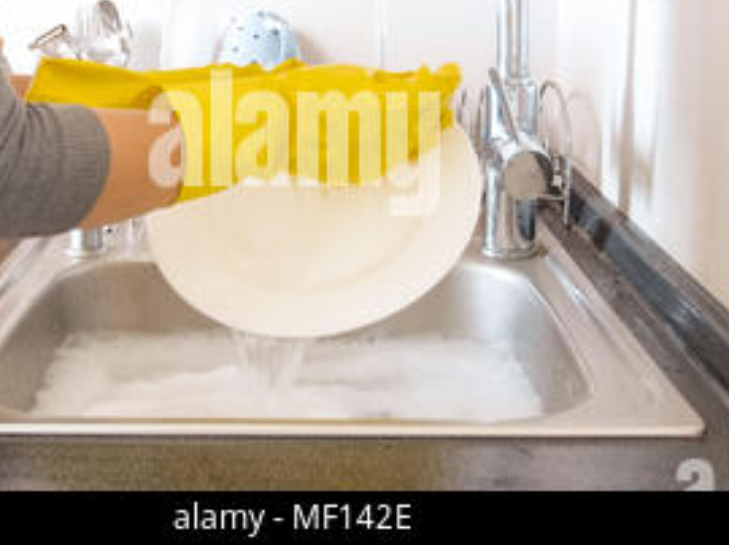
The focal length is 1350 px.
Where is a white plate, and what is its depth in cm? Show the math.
Location: (322, 246)
Edges: (166, 276), (479, 211)
Span in the image = √((479 − 166)² + (276 − 211)²) = 320 px
True span ≈ 22.1 cm
Distance = focal length × true span / span in the image = 1350 × 22.1 / 320 = 93.2 cm
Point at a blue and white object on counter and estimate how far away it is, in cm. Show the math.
Location: (260, 41)
Edges: (222, 44), (298, 39)
Span in the image = √((298 − 222)² + (44 − 39)²) = 76 px
True span ≈ 6.8 cm
Distance = focal length × true span / span in the image = 1350 × 6.8 / 76 = 120.8 cm
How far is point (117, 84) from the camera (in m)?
0.861
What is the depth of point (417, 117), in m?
0.874
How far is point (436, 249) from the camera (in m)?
0.907
